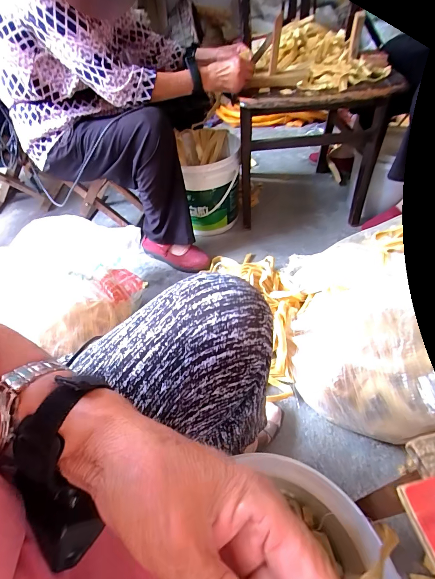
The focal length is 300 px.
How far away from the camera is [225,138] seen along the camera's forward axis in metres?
1.095

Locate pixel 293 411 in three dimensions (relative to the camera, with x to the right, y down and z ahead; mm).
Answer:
(168, 269, 668)

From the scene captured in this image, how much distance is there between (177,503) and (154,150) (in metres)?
0.712

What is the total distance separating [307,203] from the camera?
123.7 centimetres

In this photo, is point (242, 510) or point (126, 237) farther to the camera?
point (126, 237)

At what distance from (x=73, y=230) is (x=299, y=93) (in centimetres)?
68.6

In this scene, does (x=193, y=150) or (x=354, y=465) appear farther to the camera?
(x=193, y=150)

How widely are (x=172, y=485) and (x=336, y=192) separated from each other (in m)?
1.372

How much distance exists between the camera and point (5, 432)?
0.178 m

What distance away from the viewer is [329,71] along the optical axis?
834mm

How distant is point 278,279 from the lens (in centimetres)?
79.6

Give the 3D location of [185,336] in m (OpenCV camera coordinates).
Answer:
(-0.028, 0.041, 0.264)

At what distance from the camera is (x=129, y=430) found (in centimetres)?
15.7

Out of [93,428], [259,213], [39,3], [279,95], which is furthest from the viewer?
[259,213]

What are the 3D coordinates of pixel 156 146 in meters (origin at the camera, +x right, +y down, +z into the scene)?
(-0.141, -0.330, 0.699)

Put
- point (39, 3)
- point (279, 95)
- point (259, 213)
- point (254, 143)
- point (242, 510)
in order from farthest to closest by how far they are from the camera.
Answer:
point (259, 213), point (254, 143), point (279, 95), point (39, 3), point (242, 510)

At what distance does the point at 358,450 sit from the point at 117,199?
121.6 centimetres

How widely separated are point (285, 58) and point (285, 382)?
94.8 centimetres

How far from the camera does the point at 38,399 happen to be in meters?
0.184

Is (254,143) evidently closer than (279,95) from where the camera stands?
No

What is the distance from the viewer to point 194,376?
26.8 centimetres

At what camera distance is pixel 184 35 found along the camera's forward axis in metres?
1.791

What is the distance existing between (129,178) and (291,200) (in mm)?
714
